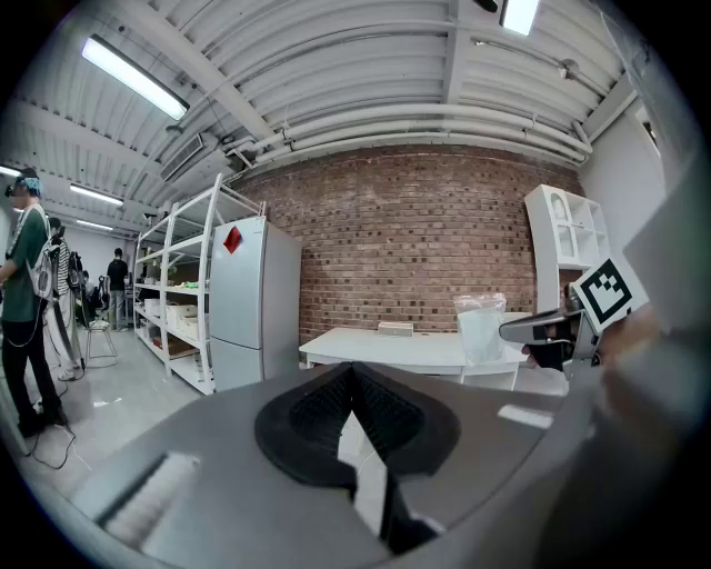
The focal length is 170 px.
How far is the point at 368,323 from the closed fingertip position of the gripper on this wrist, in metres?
1.318

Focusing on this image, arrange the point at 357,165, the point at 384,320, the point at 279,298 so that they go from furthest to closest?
the point at 357,165 > the point at 384,320 > the point at 279,298

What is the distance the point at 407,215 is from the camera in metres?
1.378

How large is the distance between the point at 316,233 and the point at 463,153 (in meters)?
1.738

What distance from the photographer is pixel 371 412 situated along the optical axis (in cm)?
8.4

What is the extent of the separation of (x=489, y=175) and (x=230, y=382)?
2886 mm

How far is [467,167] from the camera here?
1.274 m

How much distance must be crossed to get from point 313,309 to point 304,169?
1.560 meters

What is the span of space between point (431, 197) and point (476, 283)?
0.850 meters

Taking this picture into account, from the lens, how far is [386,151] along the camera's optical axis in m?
1.472

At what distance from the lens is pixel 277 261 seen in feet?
3.732

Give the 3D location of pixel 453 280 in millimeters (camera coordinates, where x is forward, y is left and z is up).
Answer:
(1258, -826, 14)

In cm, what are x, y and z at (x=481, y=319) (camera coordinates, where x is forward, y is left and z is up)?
(21.8, -19.7, -5.7)

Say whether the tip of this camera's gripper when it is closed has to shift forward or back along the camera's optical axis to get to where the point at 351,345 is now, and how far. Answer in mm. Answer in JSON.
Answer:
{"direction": "forward", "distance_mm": 874}

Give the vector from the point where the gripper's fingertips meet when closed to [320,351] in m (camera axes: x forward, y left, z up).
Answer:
(0.754, 0.184, -0.324)

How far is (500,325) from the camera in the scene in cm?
20.7

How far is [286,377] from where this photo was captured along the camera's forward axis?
81mm

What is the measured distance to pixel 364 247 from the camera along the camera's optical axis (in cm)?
144.2

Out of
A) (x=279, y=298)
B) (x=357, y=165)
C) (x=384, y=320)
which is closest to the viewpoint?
(x=279, y=298)

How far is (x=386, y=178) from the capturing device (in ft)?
4.746

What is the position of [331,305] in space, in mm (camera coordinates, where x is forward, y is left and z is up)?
(1471, 190, -202)

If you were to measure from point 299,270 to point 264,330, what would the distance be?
62.9cm

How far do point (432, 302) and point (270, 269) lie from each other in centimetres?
124.8

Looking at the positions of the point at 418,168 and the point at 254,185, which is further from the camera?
the point at 254,185

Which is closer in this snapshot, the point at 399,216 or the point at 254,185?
the point at 399,216

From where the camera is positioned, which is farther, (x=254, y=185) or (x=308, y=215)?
(x=254, y=185)

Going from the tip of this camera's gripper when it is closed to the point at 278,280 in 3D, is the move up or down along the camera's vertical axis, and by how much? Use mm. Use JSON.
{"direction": "up", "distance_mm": 65}
